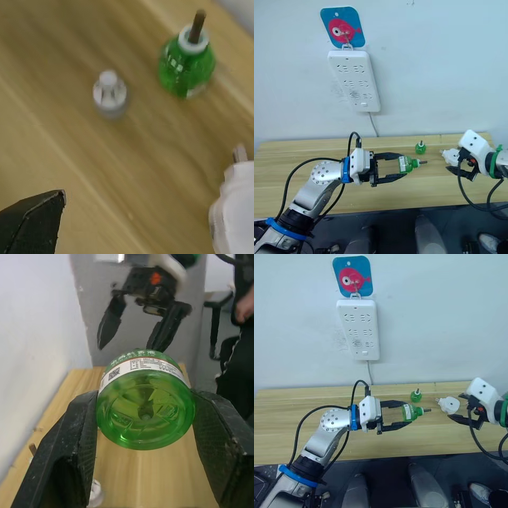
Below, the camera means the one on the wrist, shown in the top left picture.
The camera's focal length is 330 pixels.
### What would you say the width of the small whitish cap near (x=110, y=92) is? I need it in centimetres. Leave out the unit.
2.8

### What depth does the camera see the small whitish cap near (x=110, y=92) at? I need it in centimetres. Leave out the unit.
24.6

